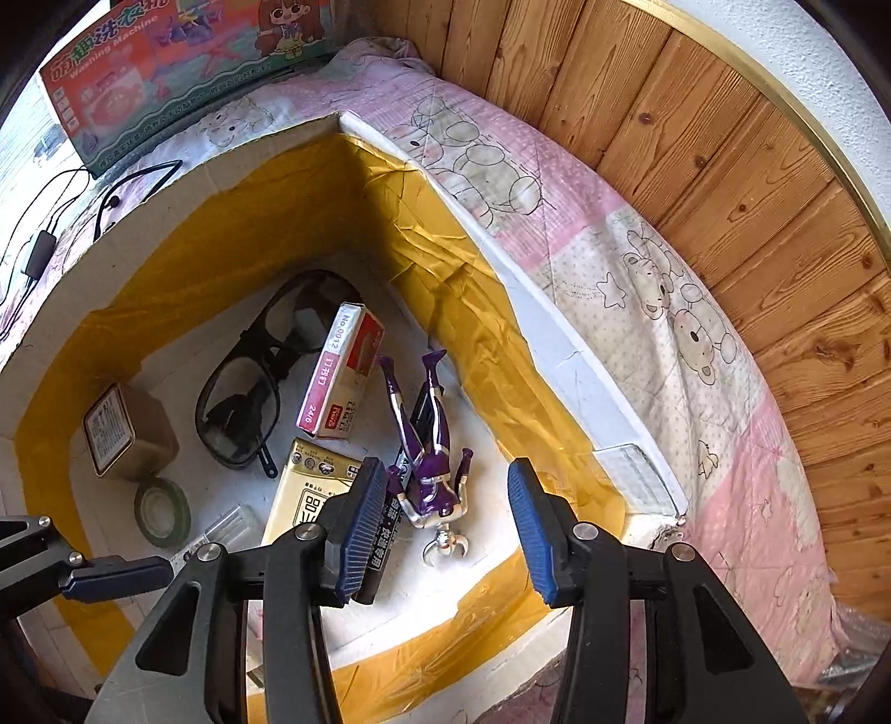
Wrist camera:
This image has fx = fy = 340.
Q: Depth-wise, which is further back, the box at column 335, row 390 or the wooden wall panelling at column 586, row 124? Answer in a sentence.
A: Between the box at column 335, row 390 and the wooden wall panelling at column 586, row 124, the object deeper in the scene is the wooden wall panelling.
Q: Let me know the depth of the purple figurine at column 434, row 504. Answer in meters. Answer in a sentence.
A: The camera sees the purple figurine at column 434, row 504 at a depth of 0.162 meters.
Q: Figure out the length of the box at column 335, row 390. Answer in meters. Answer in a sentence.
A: The length of the box at column 335, row 390 is about 0.068 meters.
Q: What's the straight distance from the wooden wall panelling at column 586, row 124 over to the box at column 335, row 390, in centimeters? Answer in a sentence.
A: A straight line from the wooden wall panelling at column 586, row 124 to the box at column 335, row 390 would be 36.0 centimeters long.
